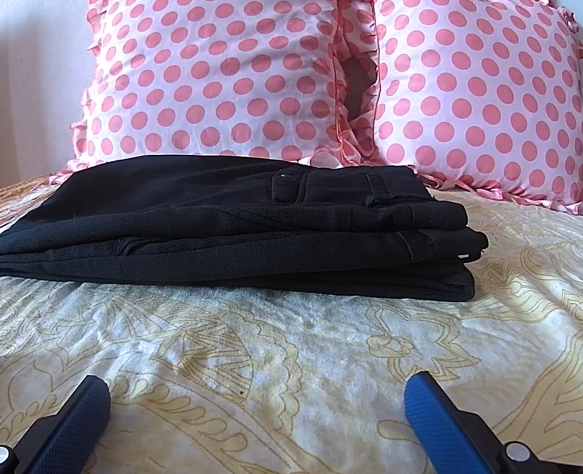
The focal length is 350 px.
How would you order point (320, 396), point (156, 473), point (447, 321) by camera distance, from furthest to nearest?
point (447, 321)
point (320, 396)
point (156, 473)

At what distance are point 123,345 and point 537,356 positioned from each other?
186mm

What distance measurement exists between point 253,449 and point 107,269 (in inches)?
5.03

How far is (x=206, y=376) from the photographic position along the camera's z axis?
11.8cm

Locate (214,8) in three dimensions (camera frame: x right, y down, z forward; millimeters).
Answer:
(-110, -364, 465)

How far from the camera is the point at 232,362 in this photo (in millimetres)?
127

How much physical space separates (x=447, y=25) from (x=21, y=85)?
868 mm

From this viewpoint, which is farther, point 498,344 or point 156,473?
point 498,344

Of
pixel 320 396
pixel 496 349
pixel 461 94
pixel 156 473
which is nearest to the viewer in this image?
pixel 156 473

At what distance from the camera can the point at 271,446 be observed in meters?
0.091

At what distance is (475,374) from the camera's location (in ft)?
0.395

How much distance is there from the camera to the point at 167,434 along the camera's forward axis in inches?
3.61

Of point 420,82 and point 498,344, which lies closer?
point 498,344

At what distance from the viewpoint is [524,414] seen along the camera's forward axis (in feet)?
0.318

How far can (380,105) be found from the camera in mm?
506

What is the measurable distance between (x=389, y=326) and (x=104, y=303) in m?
0.142

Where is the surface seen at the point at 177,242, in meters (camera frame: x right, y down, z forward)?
(-0.056, 0.002, 0.169)

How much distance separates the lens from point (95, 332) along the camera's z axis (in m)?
0.138

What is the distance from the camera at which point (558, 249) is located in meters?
0.258

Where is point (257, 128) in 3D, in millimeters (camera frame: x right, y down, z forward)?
(-45, -151, 475)

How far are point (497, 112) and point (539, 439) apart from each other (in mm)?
454

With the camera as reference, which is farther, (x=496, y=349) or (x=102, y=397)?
(x=496, y=349)

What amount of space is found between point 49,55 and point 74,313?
751 millimetres
